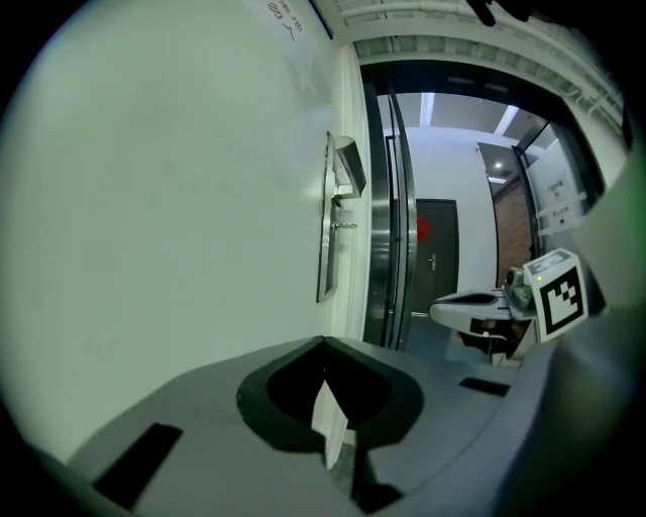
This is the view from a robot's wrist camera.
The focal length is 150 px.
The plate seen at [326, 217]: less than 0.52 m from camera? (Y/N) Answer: Y
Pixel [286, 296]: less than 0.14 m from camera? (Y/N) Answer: N
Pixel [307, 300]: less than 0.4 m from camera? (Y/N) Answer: Y
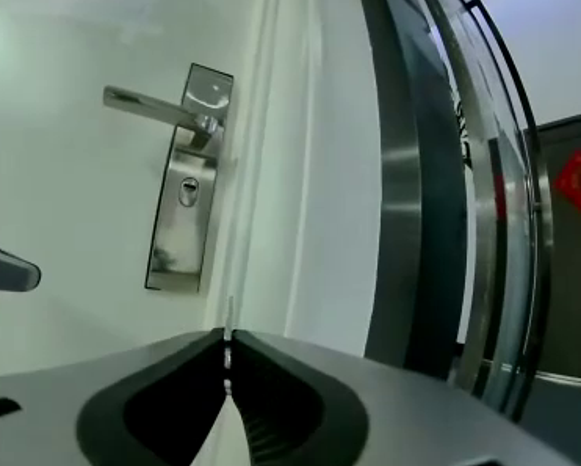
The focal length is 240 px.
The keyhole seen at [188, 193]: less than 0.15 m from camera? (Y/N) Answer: N
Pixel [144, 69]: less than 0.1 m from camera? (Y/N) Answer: N
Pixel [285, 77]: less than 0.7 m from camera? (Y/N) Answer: Y
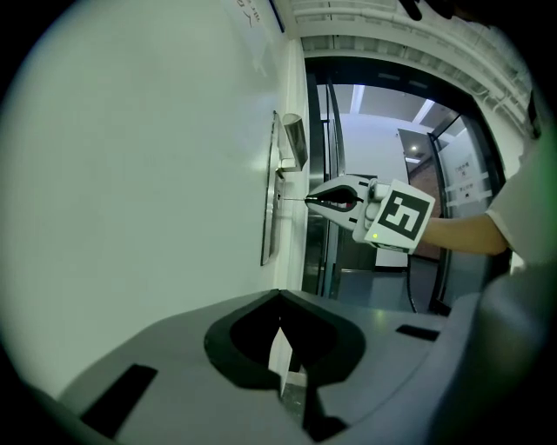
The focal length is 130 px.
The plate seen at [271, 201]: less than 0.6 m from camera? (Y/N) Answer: Y
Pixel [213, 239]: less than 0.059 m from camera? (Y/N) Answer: N
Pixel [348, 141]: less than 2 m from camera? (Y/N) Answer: N
